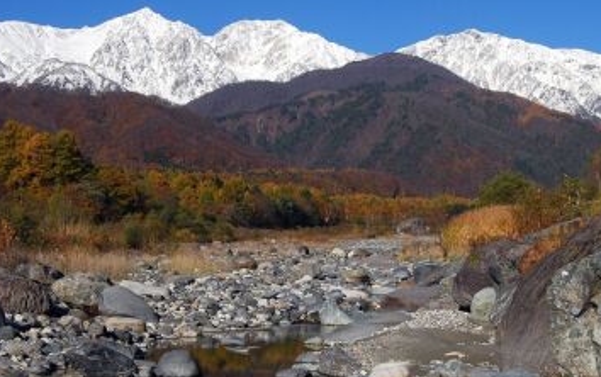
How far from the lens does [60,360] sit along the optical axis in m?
12.0

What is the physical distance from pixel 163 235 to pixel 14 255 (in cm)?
1609

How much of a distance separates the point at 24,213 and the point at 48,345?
12.6 m

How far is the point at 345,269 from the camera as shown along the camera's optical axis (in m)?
27.3

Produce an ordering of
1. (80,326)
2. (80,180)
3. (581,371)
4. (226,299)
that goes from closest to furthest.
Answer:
(581,371), (80,326), (226,299), (80,180)

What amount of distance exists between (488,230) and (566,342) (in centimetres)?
1268

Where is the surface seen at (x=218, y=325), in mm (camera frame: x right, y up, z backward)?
(-1432, -2377, -16325)

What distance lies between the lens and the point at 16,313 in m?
15.1

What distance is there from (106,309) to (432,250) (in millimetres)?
16607

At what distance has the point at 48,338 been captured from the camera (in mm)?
13544

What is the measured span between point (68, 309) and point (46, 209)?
481 inches

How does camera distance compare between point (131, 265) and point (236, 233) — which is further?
point (236, 233)

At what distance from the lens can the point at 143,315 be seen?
1627 centimetres

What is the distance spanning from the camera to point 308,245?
44.2m

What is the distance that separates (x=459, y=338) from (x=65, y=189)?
27215mm

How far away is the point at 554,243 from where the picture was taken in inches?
594

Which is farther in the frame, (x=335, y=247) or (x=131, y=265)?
(x=335, y=247)

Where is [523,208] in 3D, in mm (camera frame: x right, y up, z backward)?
(4975, -439, -21020)

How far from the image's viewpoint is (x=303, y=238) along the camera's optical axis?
161 feet

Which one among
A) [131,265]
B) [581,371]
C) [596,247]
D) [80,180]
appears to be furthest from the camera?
[80,180]

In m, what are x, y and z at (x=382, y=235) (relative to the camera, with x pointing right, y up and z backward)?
(4.67, -2.66, -53.50)

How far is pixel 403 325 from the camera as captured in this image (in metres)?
14.7

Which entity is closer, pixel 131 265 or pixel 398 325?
pixel 398 325
